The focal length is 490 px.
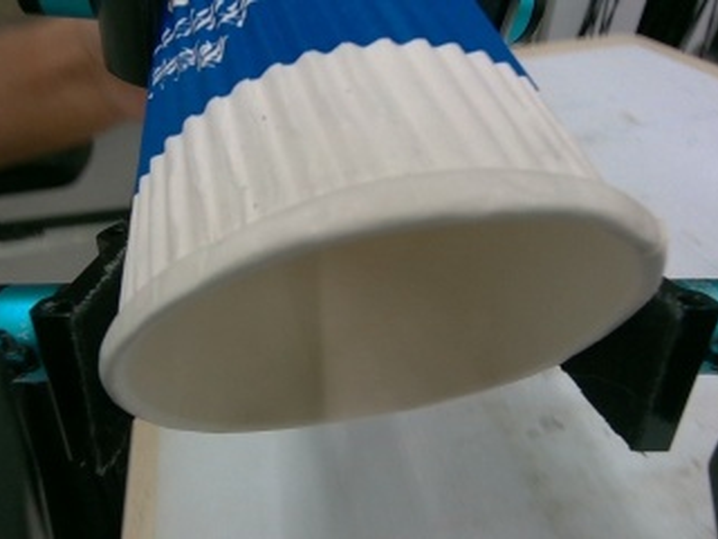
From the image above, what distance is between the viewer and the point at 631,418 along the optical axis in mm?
87

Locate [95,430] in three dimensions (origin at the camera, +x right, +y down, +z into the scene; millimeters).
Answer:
(-42, 25, 73)

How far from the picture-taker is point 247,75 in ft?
0.208

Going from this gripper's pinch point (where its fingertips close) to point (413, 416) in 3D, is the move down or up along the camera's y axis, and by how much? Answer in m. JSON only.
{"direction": "down", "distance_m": 0.056}

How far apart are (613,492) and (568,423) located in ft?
0.097

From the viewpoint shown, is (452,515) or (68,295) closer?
(68,295)

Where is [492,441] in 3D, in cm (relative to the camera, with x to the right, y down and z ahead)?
(5.3, 7.0, 20.3)

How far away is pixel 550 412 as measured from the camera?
0.702 feet

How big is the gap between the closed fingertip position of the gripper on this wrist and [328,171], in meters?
0.063

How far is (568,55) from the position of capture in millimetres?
560

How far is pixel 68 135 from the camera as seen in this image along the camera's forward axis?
27.4 centimetres

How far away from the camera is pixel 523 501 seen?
0.607 ft

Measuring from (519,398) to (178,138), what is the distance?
0.641 ft

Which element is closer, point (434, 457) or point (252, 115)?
point (252, 115)

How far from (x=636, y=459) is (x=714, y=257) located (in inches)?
6.02

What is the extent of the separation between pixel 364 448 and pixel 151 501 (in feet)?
0.282

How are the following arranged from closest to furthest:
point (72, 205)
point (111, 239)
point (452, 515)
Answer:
point (111, 239) < point (452, 515) < point (72, 205)

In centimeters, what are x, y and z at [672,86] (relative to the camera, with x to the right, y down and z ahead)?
(29.0, -17.1, 48.2)

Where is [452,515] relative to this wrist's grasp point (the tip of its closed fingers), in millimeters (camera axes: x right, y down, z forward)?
(36, 83, 68)

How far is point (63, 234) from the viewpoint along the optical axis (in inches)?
52.54

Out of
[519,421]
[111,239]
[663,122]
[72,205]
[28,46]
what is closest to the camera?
[111,239]

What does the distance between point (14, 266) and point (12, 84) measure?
122.5 centimetres

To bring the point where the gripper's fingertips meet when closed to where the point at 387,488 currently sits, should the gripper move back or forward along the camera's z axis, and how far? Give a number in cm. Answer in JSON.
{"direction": "forward", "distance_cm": 7.5}

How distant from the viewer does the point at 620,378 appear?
0.089m

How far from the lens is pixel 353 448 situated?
0.655 ft

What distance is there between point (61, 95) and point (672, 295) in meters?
0.290

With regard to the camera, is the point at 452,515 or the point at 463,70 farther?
the point at 452,515
